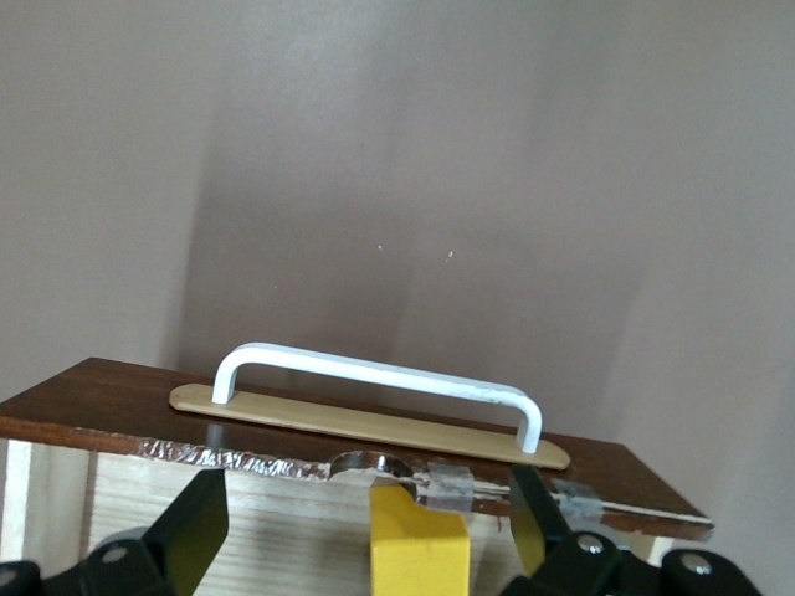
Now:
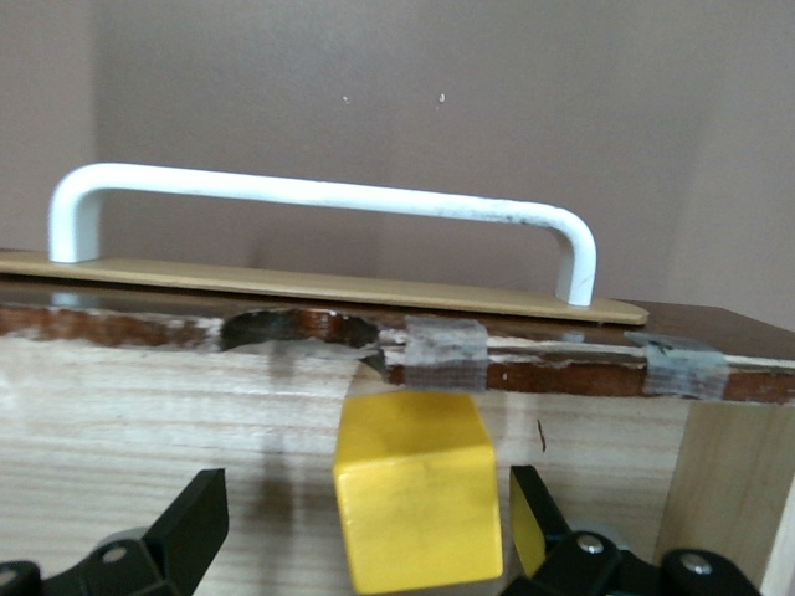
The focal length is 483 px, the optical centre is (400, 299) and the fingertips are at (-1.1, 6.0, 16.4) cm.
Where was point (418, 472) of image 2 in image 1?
[423, 550]
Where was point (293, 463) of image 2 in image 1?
[329, 527]
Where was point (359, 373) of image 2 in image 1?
[390, 481]
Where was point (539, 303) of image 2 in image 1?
[504, 450]
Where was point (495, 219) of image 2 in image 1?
[483, 399]
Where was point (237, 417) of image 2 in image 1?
[296, 494]
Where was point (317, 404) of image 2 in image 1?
[351, 489]
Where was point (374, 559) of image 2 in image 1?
out of view
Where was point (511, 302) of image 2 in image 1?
[487, 449]
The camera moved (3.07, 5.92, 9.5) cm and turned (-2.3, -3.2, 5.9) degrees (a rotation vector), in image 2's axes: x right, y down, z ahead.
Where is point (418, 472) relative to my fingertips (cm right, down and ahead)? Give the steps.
In image 1: (423, 550)
Lens distortion: small
Corrected for the turn = (423, 550) rotated by (2.3, 3.2, -5.9) degrees = (474, 522)
Parallax in x = 474 - 418 = 56 px
Pixels from centre = 474 - 400 = 74 px
Depth = (focal length · move right - pixels from centre · move ahead) / parallax = (483 · 3.07 - 74 · 9.5) / 56 = (1482.81 - 703) / 56 = 779.81 / 56 = 13.9 cm
Right of the camera = (x - centre x) · depth / focal length = (418 - 400) · 13.9 / 483 = 0.5 cm
Down from the camera = (y - centre y) · depth / focal length = (472 - 299) · 13.9 / 483 = 5.0 cm
From the fingertips = (right, down, depth) - fingertips = (0.5, 5.0, 13.9) - (-1.1, 6.0, 16.4) = (1.6, -1.0, -2.5) cm
Would the fingertips close on that exact spot? maybe
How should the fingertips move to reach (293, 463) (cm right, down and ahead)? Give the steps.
In image 1: (329, 527)
Lens distortion: small
Corrected for the turn = (329, 527) rotated by (2.3, 3.2, -5.9) degrees = (380, 507)
Parallax in x = 380 - 293 = 87 px
Pixels from centre = 380 - 400 = -20 px
Depth = (focal length · move right - pixels from centre · move ahead) / parallax = (483 · 3.07 - (-20) · 9.5) / 87 = (1482.81 - (-190)) / 87 = 1672.81 / 87 = 19.2 cm
Right of the camera = (x - centre x) · depth / focal length = (293 - 400) · 19.2 / 483 = -4.3 cm
Down from the camera = (y - centre y) · depth / focal length = (463 - 299) · 19.2 / 483 = 6.5 cm
From the fingertips = (right, down, depth) - fingertips = (-4.3, 6.5, 19.2) - (-1.1, 6.0, 16.4) = (-3.2, 0.5, 2.8) cm
Would the fingertips close on that exact spot? no
